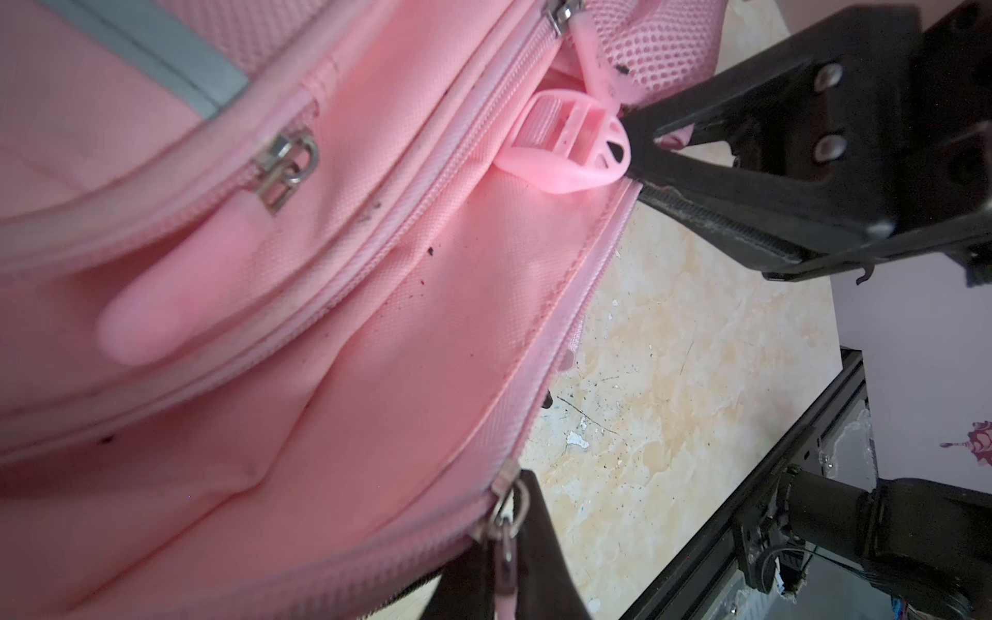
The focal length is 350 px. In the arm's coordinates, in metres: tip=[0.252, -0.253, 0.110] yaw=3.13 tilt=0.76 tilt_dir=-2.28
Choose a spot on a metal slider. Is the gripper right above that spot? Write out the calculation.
Metal slider: at (504, 502)
Going straight down, the gripper lands at: (399, 418)
Gap right in the picture ≈ -0.009 m, after correcting for the viewing angle (in raw pixels, the point is right of the landing spot)
Gap up in the picture ≈ 0.008 m, after correcting for the viewing angle (in raw pixels, the point is below the landing spot)
Picture right, in the arm's axes = (cos(yaw), sin(yaw)) = (cos(3.13), sin(3.13)) = (-1.000, 0.012)
Picture up, in the arm's axes = (-sin(yaw), cos(yaw)) = (-0.012, -1.000)
Move = gap right × picture right + gap up × picture up = -0.009 × (-1.000, 0.012) + 0.008 × (-0.012, -1.000) = (0.009, -0.008) m
New position = tip + move = (0.252, -0.253) + (0.009, -0.008) = (0.261, -0.261) m
Length of the move = √(0.009² + (-0.008)²) = 0.012 m
Lined up (within 0.02 m)? 0.012 < 0.02, so yes
